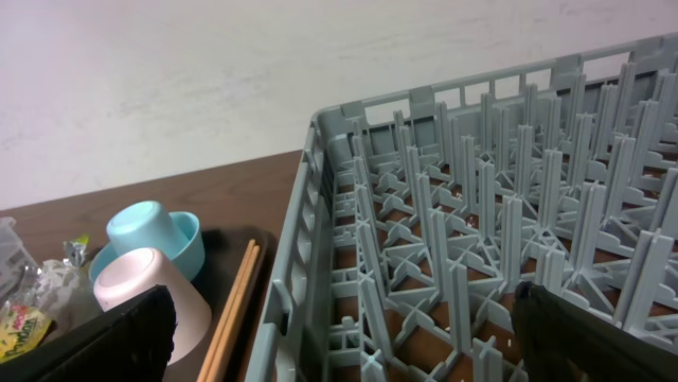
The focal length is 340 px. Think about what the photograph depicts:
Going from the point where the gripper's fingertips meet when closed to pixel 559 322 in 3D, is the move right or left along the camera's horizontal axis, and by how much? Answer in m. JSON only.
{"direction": "right", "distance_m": 0.048}

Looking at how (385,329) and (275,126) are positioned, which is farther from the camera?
(275,126)

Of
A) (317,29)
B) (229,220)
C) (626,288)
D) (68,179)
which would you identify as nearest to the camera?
(626,288)

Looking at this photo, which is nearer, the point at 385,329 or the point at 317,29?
the point at 385,329

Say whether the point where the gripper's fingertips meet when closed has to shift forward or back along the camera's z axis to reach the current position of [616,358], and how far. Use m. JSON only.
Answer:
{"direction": "back", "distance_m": 0.037}

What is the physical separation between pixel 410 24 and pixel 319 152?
0.849 ft

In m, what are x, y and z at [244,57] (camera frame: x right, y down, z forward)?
(-0.147, -0.210, 0.549)

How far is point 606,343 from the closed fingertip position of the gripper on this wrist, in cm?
6.0

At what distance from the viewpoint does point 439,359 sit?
24.6cm

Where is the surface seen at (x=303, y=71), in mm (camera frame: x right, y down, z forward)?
(-52, -190, 555)

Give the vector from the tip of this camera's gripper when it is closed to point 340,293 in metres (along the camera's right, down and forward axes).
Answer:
(0.004, 0.059, 0.215)

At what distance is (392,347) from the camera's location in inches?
10.00

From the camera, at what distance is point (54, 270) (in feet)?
1.191

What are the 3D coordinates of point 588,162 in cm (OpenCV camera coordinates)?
(26.4, -2.8, 35.6)

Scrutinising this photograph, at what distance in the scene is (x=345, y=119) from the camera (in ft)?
1.558

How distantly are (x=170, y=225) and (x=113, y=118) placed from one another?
37.2 cm

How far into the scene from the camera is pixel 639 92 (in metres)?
0.408

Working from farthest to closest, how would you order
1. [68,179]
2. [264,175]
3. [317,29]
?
[68,179]
[264,175]
[317,29]

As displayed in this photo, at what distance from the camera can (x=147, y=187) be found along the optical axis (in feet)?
2.119

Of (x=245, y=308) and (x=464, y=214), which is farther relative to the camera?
(x=464, y=214)

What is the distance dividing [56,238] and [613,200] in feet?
2.463

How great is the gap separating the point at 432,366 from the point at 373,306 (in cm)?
6.3

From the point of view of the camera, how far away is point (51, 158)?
0.659 metres

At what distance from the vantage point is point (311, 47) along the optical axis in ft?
1.758

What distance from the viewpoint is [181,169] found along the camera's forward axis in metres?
0.656

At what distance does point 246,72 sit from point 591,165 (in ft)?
1.605

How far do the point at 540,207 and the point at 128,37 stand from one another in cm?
62.2
